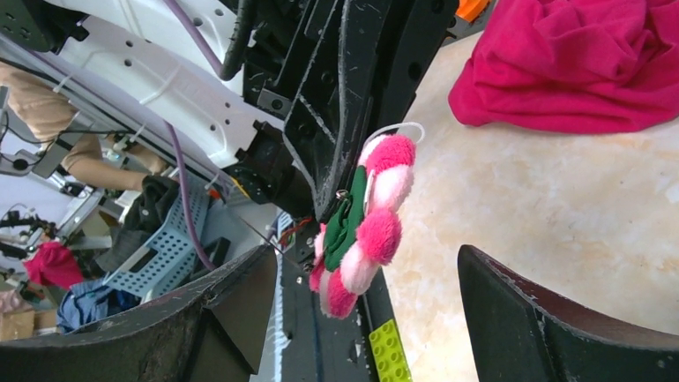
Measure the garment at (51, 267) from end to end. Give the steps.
Real size ≈ 29.1 cm
Edge pixels: (40, 245), (62, 288)
Size in the image = √((62 − 40)² + (288 − 245)²) = 48 px
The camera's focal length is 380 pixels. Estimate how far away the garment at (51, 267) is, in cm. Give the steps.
Depth = focal length × real size ÷ size in the image = 380 × 29.1 ÷ 48 = 230.4 cm
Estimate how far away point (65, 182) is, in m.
2.81
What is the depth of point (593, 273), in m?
0.27
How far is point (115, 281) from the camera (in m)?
0.80
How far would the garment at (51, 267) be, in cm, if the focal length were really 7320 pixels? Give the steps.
Depth = focal length × real size ÷ size in the image = 7320 × 29.1 ÷ 48 = 4437.8 cm
